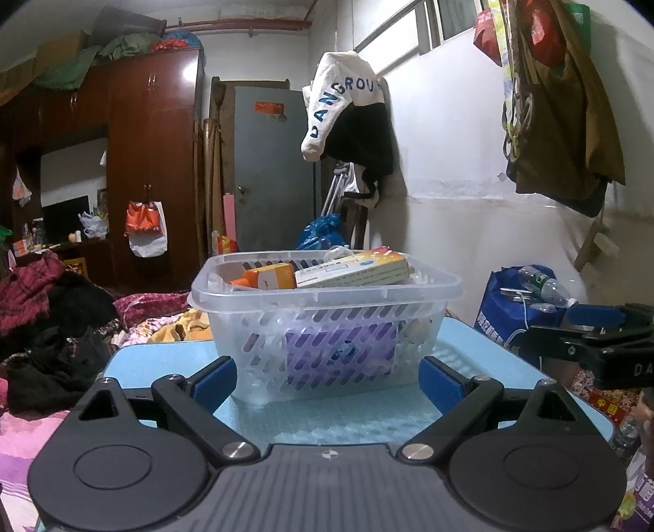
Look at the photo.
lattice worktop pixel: lattice worktop not visible
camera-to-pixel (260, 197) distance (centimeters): 261.3
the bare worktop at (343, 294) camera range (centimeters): not in view
